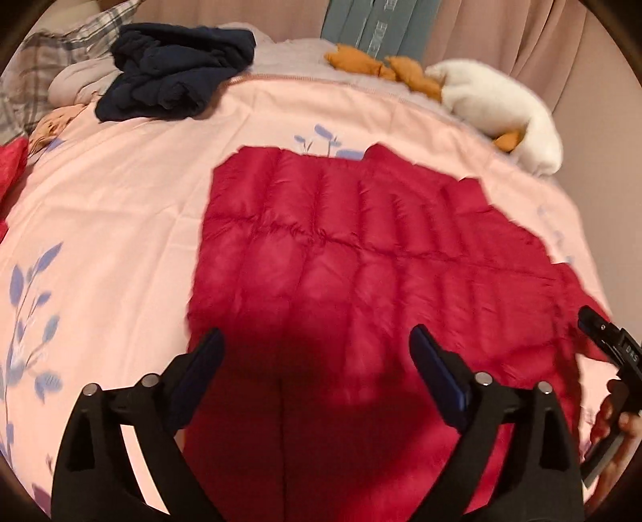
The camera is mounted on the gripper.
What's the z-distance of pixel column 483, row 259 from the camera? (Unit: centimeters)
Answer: 18.7 cm
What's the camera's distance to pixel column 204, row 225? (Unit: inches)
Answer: 5.6 in
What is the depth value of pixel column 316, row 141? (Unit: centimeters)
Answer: 32.8 cm
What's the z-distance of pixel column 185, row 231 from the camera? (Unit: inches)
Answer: 7.5 in
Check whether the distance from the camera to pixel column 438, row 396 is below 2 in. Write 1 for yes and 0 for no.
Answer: 0
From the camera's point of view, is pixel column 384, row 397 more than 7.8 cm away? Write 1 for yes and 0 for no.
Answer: 1
